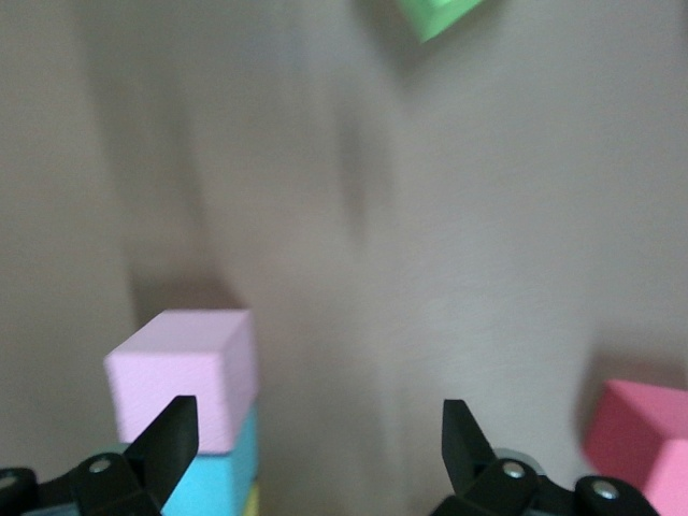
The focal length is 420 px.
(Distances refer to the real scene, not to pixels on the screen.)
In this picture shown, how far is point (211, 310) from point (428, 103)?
18.4cm

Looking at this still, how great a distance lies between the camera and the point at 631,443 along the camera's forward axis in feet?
0.79

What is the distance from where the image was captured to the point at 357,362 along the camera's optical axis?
27.5 centimetres

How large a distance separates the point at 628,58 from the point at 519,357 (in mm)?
182

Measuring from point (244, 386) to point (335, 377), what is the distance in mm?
61

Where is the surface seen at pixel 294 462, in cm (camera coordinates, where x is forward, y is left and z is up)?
(29.8, 3.8, -14.4)

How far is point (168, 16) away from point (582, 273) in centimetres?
28.2

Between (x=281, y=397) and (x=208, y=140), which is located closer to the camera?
(x=208, y=140)

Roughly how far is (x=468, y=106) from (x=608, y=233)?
0.11 metres

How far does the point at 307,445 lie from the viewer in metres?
0.29

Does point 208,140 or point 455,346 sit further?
point 455,346

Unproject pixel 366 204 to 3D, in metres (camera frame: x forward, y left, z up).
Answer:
(0.249, -0.011, 0.034)

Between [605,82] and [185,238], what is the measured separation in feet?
0.85

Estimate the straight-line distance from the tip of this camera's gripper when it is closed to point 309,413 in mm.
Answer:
130

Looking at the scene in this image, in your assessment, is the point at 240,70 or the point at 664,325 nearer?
the point at 240,70

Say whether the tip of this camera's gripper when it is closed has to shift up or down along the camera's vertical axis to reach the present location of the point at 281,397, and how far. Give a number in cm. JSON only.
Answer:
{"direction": "down", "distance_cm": 3.0}

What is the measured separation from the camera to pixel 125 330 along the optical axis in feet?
0.91

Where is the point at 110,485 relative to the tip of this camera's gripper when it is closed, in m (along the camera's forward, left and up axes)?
(-0.066, 0.046, 0.009)

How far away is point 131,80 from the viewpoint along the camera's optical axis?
236mm

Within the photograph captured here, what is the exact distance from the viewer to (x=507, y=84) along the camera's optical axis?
0.23 m

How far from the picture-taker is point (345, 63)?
23.0 cm

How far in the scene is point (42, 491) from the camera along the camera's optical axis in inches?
4.07

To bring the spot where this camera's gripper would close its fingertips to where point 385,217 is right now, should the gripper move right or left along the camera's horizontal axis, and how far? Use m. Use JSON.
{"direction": "right", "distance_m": 0.033}

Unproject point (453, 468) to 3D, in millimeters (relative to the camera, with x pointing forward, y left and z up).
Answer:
(133, -34, -66)

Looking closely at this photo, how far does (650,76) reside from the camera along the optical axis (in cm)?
22.5
